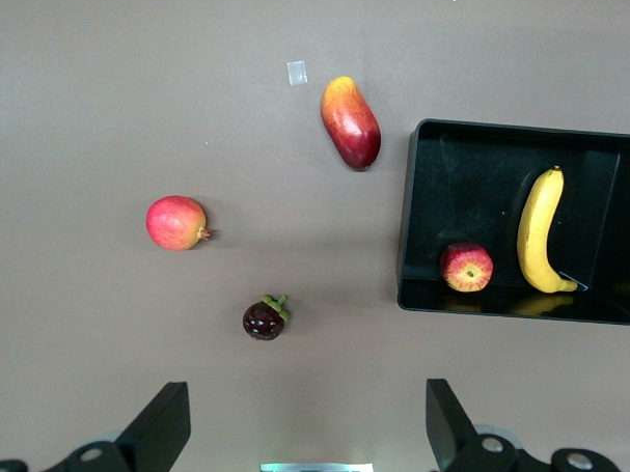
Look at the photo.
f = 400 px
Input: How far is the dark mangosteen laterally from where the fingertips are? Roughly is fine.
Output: Left by 0.10 m.
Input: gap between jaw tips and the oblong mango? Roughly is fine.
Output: About 0.41 m.
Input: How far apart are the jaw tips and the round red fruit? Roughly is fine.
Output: About 0.43 m.
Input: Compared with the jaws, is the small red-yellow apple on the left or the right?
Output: Right.
